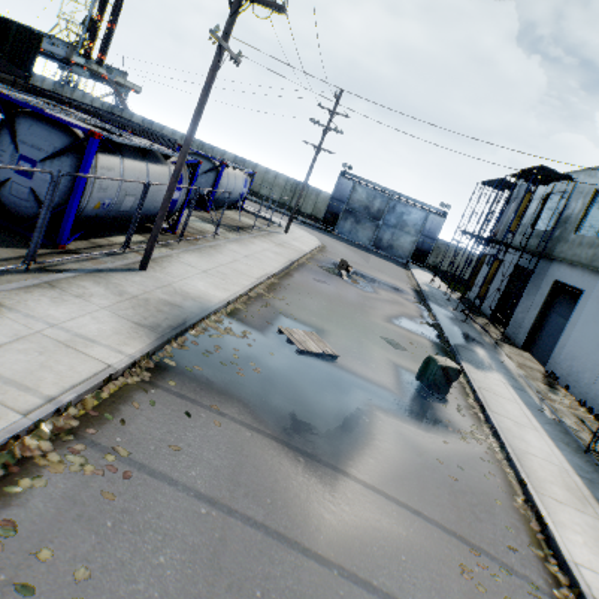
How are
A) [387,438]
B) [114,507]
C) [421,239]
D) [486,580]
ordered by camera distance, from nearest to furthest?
1. [114,507]
2. [486,580]
3. [387,438]
4. [421,239]

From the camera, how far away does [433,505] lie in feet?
26.5

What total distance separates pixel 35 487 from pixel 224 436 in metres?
2.78

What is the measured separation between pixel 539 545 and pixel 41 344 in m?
8.65

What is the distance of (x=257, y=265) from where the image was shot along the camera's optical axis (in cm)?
1907

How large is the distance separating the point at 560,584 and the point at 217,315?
338 inches

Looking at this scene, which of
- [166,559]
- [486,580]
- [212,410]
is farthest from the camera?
[212,410]

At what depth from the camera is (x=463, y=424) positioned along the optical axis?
473 inches

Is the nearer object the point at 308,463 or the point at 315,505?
the point at 315,505

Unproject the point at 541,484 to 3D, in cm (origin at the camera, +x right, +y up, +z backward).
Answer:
(490, -370, -999)

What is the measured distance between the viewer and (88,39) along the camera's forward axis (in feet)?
191

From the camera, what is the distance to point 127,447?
21.3 feet

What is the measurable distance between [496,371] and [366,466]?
11.4 meters

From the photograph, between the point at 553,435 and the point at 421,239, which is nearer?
the point at 553,435

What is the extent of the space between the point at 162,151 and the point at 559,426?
14659mm

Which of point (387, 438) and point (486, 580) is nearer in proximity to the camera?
point (486, 580)

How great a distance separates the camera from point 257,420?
8.40 meters

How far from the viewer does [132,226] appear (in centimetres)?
1319

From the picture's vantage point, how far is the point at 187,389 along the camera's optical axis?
846 cm

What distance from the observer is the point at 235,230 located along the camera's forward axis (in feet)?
81.5

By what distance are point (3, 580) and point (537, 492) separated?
892 cm

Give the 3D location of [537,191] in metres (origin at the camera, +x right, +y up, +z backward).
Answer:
(16.04, 7.33, -31.39)

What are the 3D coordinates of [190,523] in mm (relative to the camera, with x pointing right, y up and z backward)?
(-1235, -2513, -5736)
